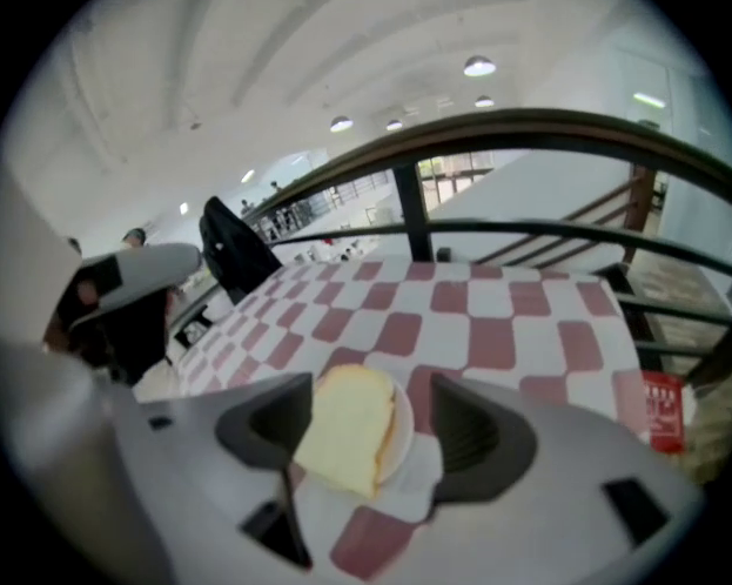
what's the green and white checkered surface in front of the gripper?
it's red and white, a checkered tablecloth
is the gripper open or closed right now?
it's open
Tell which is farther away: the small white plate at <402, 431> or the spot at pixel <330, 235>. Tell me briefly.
The spot at pixel <330, 235>, by depth.
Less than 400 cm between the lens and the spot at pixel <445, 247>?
Yes
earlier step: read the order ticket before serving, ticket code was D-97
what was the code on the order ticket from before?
it was D-97
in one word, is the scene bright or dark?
bright
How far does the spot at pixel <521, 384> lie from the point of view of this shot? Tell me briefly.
Somewhere near 15.1 cm.
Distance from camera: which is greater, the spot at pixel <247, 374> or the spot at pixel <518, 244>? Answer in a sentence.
The spot at pixel <518, 244> is the more distant one.
